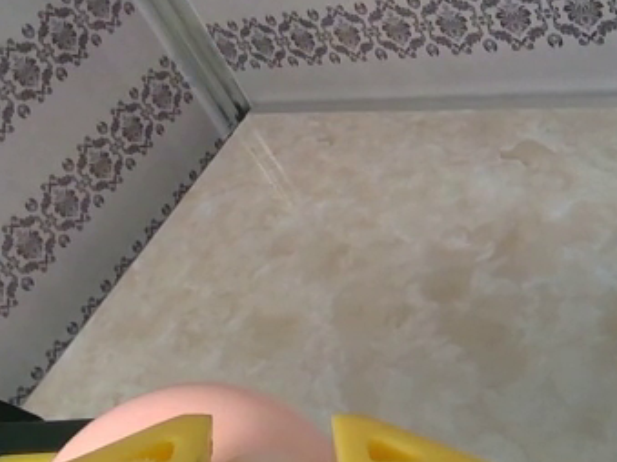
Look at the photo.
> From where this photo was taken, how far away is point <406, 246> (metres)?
around 0.591 metres
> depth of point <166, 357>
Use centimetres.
around 62.7 centimetres
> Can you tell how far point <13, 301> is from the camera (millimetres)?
around 725 millimetres
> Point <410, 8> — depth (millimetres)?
around 672 millimetres
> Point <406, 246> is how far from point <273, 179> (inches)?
around 8.0 inches
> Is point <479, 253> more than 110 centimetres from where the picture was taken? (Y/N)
N
